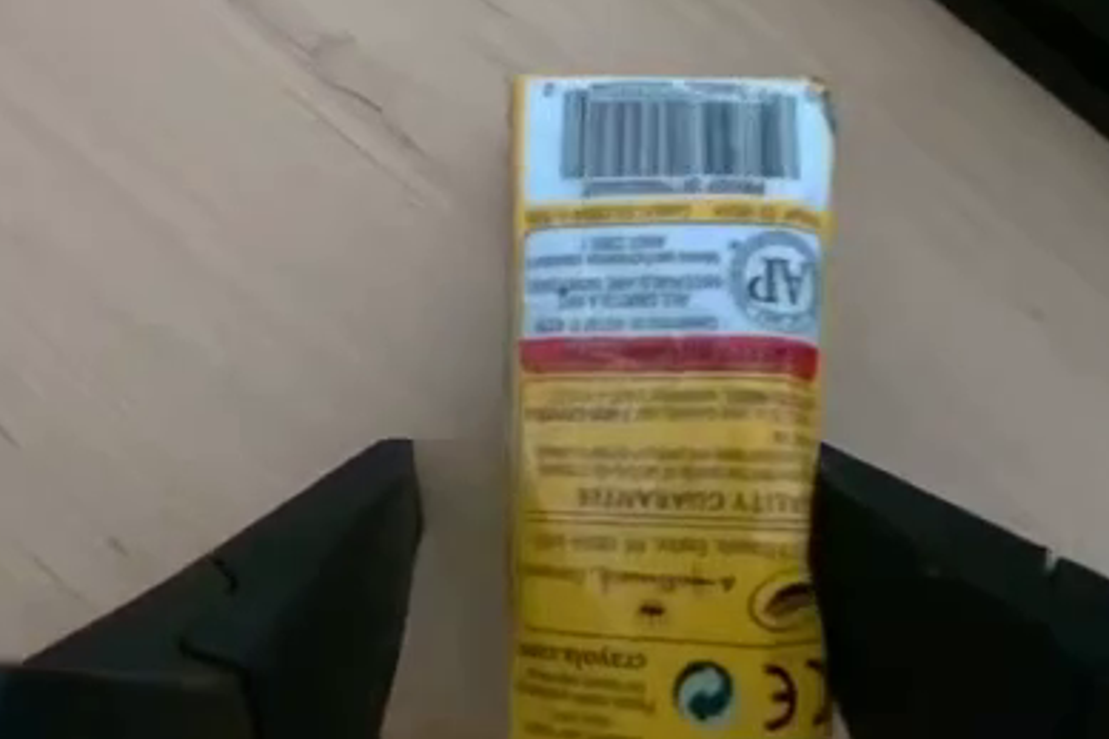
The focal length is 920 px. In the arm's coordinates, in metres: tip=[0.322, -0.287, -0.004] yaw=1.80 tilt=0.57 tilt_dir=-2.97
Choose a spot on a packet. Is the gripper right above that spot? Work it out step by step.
Packet: at (668, 717)
Spot straight below the gripper: (595, 474)
Gap right in the image ~ 0.002 m
Gap up in the image ~ -0.022 m
Image right, in the arm's axes = (cos(yaw), sin(yaw)) = (cos(1.80), sin(1.80)) = (-0.227, 0.974)
Image up, in the arm's axes = (-sin(yaw), cos(yaw)) = (-0.974, -0.227)
Move = gap right * image right + gap up * image up = 0.002 * (-0.227, 0.974) + (-0.022) * (-0.974, -0.227) = (0.021, 0.007) m
New position = tip + move = (0.322, -0.287) + (0.021, 0.007) = (0.343, -0.280) m
Distance to move = sqrt(0.021**2 + 0.007**2) = 0.022 m
Lined up (within 0.02 m)? 0.022 >= 0.02, so no
